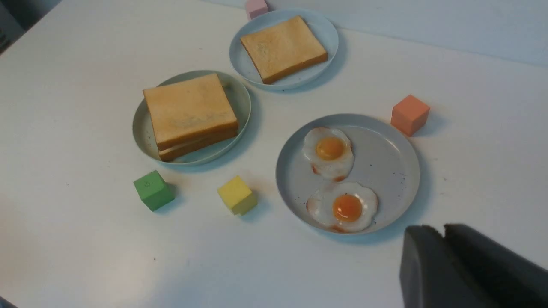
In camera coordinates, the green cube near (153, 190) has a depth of 0.519 m.
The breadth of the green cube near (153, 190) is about 0.038 m.
